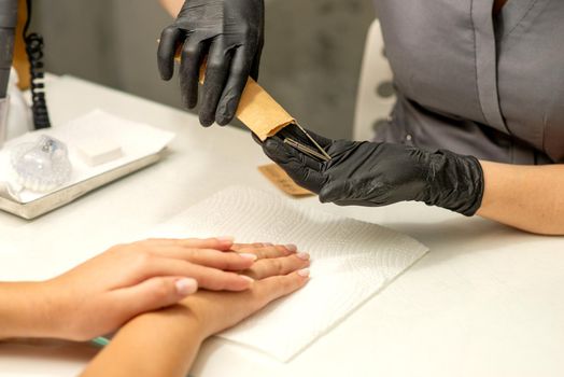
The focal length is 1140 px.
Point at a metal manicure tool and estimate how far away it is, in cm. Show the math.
Location: (308, 149)
Edges: (284, 138), (329, 159)
Apparent size = sqrt((329 - 284)^2 + (159 - 138)^2) = 50 px
Real size ≈ 4.6 cm
Distance from the camera = focal length * real size / apparent size = 1140 * 4.6 / 50 = 104.9 cm
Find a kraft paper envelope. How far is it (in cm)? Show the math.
Location: (258, 109)
Edges: (177, 53), (283, 127)
Apparent size = sqrt((283 - 177)^2 + (127 - 53)^2) = 129 px
Real size ≈ 11.8 cm
Distance from the camera = focal length * real size / apparent size = 1140 * 11.8 / 129 = 104.3 cm
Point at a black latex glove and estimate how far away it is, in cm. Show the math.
Location: (381, 173)
Edges: (265, 152), (482, 186)
Apparent size = sqrt((482 - 265)^2 + (186 - 152)^2) = 220 px
Real size ≈ 20.2 cm
Distance from the camera = focal length * real size / apparent size = 1140 * 20.2 / 220 = 104.7 cm
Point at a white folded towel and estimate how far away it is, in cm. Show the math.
Location: (327, 247)
Edges: (166, 223), (381, 288)
Apparent size = sqrt((381 - 166)^2 + (288 - 223)^2) = 225 px
Real size ≈ 20.8 cm
Distance from the camera = focal length * real size / apparent size = 1140 * 20.8 / 225 = 105.4 cm
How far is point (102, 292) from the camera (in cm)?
91.7
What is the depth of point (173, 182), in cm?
119.7
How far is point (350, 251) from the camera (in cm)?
105.8
